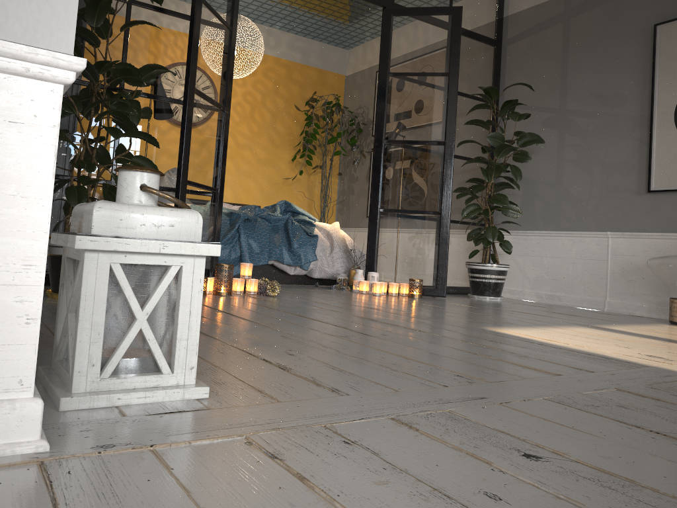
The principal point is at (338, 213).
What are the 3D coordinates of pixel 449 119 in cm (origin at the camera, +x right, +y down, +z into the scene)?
(88, -74, 460)

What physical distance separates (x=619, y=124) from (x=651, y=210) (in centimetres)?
71

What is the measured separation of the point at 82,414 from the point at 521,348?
164 centimetres

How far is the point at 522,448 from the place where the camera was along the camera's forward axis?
104 cm

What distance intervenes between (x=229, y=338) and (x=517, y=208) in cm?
320

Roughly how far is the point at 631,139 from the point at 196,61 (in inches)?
125

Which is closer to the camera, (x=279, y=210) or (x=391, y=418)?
(x=391, y=418)

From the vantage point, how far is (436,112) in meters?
4.64

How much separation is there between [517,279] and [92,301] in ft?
14.8

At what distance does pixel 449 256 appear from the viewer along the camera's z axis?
5.15m

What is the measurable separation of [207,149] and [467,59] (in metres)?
2.73

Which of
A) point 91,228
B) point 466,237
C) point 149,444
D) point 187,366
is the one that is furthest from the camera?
point 466,237

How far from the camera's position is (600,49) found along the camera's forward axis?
15.3 feet

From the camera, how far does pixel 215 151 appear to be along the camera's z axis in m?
3.85

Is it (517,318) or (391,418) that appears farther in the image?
(517,318)

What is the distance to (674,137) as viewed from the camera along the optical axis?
409 centimetres

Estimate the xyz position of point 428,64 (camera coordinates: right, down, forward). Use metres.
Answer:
(0.72, -1.20, 4.68)

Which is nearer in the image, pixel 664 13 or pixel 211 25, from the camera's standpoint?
pixel 211 25

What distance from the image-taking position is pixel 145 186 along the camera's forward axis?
1234 mm

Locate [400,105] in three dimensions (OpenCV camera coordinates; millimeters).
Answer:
(503, -872, 4705)

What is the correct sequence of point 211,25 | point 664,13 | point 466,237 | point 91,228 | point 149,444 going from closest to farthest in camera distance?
point 149,444
point 91,228
point 211,25
point 664,13
point 466,237

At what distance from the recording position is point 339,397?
1.29 meters

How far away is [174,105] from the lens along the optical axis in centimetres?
383
